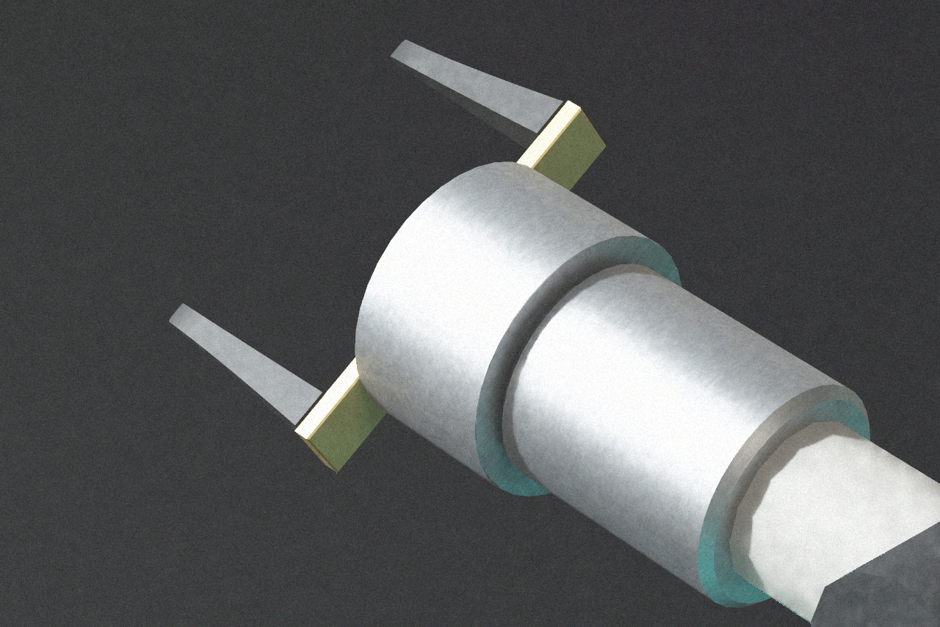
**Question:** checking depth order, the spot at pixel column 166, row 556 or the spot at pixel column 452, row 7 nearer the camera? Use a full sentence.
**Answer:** Of the spot at pixel column 166, row 556 and the spot at pixel column 452, row 7, the one in front from the camera's view is the spot at pixel column 166, row 556.

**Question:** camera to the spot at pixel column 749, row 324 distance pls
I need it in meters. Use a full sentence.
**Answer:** The depth of the spot at pixel column 749, row 324 is 2.50 m.

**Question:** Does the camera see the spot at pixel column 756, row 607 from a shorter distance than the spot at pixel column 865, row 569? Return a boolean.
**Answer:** false

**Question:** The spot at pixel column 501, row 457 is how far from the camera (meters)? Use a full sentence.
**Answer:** In camera coordinates, the spot at pixel column 501, row 457 has a depth of 1.01 m.

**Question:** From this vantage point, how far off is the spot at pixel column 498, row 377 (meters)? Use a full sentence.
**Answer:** Relative to the camera, the spot at pixel column 498, row 377 sits at a depth of 1.00 m.

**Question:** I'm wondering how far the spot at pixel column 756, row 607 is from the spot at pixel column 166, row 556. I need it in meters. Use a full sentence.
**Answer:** Going straight from the spot at pixel column 166, row 556 to the spot at pixel column 756, row 607 covers 0.37 m.

